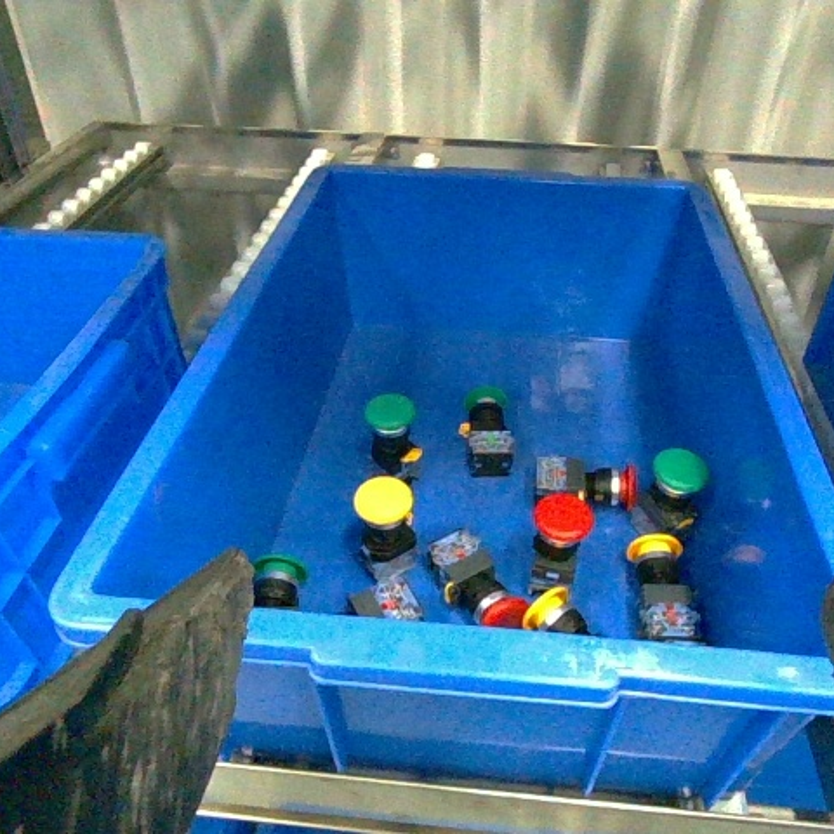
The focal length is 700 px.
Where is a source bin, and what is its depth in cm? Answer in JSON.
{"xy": [436, 647], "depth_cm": 27.6}
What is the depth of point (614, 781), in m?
0.377
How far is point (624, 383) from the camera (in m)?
0.673
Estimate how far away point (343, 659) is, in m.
0.272
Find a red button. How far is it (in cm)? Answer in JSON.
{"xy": [563, 520], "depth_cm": 46.0}
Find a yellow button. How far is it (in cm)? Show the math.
Location: (381, 503)
Edges: (353, 503), (412, 503)
Span in pixels = 412 - 353 = 59 px
Real span ≈ 3.9 cm
Distance = focal length · real span / span in pixels = 700 · 3.9 / 59 = 46.3 cm
